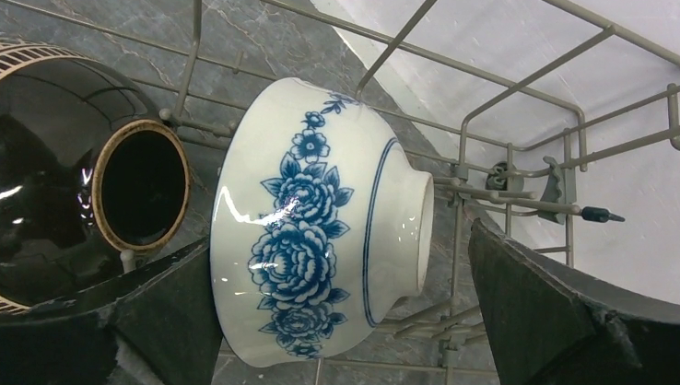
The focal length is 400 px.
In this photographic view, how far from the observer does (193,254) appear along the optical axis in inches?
4.39

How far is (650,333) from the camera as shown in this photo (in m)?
0.055

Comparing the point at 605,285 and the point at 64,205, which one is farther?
the point at 64,205

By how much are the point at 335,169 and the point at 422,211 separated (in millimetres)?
30

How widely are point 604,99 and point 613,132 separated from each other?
0.022m

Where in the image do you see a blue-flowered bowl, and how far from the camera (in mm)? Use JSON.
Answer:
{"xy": [310, 231], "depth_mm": 111}

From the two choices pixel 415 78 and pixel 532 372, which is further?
pixel 415 78

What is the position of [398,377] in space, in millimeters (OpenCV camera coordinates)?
(43, 134, 288)

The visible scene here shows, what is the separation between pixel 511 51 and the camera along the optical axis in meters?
0.279

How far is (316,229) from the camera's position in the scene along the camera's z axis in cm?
11.1

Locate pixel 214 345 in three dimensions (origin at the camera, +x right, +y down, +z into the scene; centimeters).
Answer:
(-3.8, 4.7, 12.4)

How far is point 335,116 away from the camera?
0.123 m

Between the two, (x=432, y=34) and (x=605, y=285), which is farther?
(x=432, y=34)

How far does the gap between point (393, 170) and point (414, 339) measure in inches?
8.32

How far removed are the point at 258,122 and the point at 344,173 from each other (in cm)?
2.9

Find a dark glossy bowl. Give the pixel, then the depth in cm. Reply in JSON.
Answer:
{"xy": [52, 176], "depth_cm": 13.1}

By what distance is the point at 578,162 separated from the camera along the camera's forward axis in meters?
0.263

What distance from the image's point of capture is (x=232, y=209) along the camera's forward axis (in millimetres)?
111

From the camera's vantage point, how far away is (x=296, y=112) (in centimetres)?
12.1
